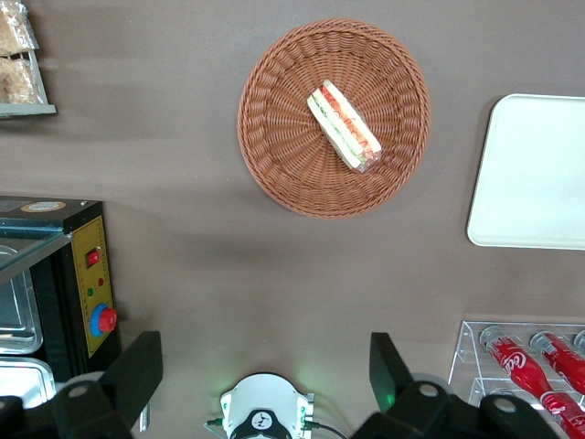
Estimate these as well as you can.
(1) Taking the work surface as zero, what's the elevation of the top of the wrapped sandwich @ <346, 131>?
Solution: About 0.130m.
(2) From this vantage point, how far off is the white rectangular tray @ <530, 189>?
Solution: About 0.625m.
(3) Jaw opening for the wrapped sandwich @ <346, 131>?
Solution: About 0.052m.
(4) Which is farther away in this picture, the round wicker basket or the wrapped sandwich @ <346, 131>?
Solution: The round wicker basket.
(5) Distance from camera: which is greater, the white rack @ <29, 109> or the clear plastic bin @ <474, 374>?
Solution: The clear plastic bin.
